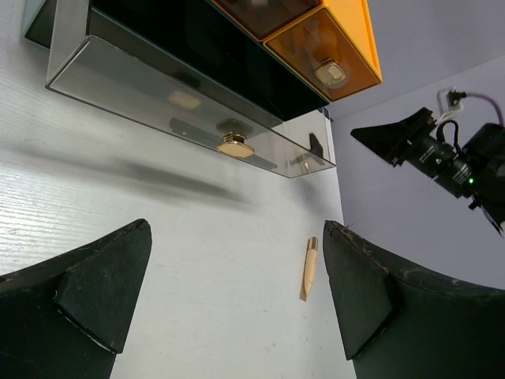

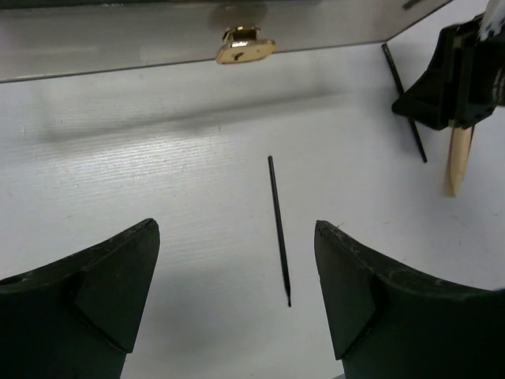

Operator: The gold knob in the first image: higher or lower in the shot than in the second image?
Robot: lower
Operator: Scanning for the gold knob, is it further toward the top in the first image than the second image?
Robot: no
